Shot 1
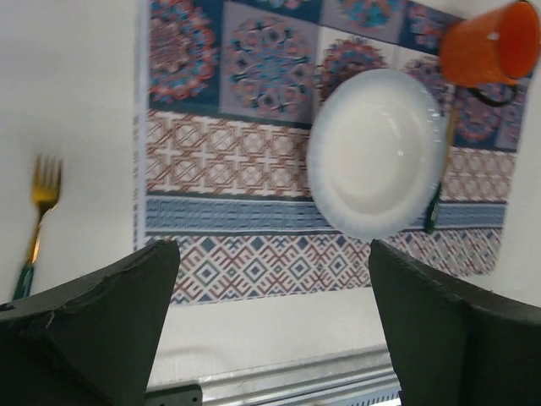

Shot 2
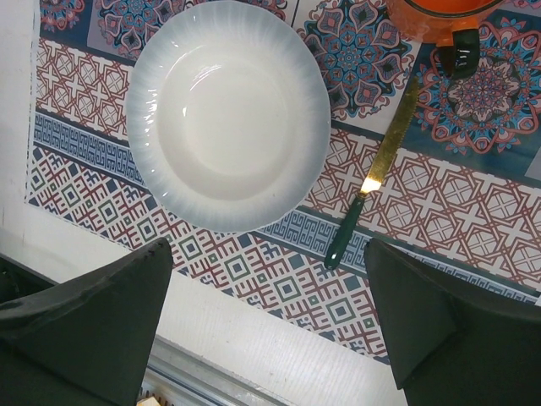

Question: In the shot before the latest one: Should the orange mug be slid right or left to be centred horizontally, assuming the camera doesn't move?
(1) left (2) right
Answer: 1

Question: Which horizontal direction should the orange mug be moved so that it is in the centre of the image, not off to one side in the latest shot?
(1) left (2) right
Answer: 1

